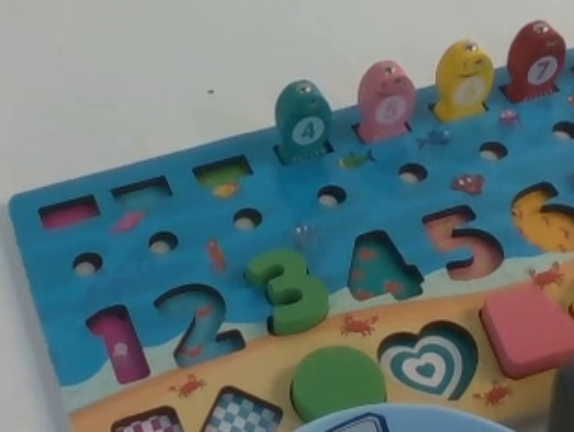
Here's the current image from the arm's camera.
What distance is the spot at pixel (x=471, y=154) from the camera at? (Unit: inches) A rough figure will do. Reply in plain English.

The spot at pixel (x=471, y=154) lies at roughly 19 inches from the camera.

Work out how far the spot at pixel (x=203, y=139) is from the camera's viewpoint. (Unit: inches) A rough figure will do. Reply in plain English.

The camera sees the spot at pixel (x=203, y=139) at a depth of 20 inches.

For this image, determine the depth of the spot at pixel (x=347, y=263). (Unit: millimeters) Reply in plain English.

The distance from the camera to the spot at pixel (x=347, y=263) is 446 millimeters.

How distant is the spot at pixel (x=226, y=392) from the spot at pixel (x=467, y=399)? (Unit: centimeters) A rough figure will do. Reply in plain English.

The spot at pixel (x=467, y=399) and the spot at pixel (x=226, y=392) are 9 centimeters apart.

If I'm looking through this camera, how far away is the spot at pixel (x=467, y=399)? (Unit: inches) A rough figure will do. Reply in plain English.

From the viewpoint of this photo, the spot at pixel (x=467, y=399) is 16 inches away.

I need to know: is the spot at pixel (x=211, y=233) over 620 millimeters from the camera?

no

